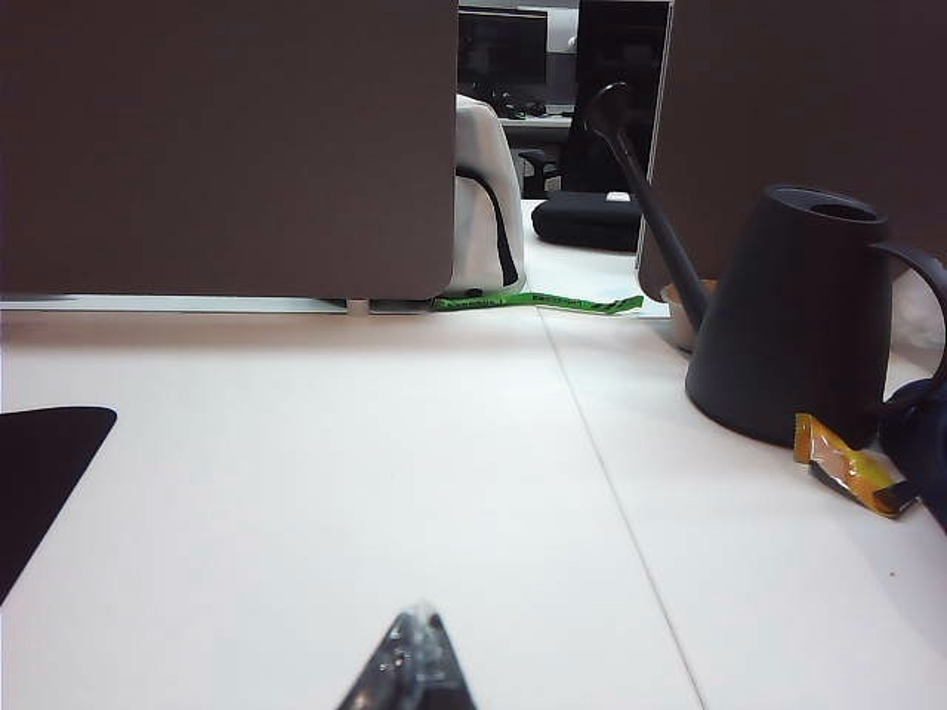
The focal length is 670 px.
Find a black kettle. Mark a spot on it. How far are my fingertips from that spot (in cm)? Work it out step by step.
Where the fingertips would meet: pixel (419, 614), depth ≈ 9.6 cm
Black kettle: pixel (793, 326), depth ≈ 47.6 cm
Forward = object depth − fingertip depth = 47.6 − 9.6 = 38.0 cm
Right of the fingertips ≈ 22.9 cm
Down from the fingertips ≈ -5.6 cm
Straight-line distance = √(forward² + right² + down²) = √(38.0² + 22.9² + (-5.6)²) = 44.7 cm
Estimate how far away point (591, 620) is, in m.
0.333
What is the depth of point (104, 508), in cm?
40.1
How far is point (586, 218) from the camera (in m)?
1.016
